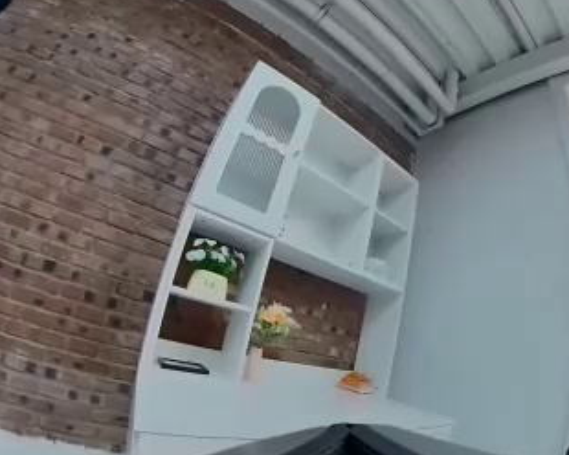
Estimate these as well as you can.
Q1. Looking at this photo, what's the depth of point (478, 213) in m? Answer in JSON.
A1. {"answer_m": 1.35}

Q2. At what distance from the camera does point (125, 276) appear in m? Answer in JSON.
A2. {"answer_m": 1.00}

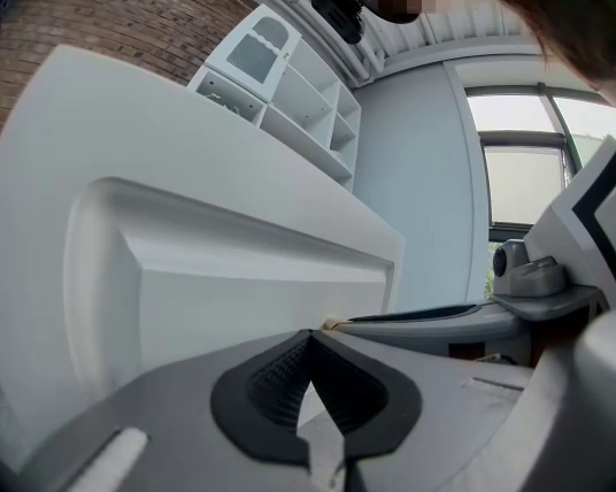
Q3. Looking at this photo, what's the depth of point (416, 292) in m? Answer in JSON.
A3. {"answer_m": 0.98}

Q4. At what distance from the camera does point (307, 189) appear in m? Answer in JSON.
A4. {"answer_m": 0.11}

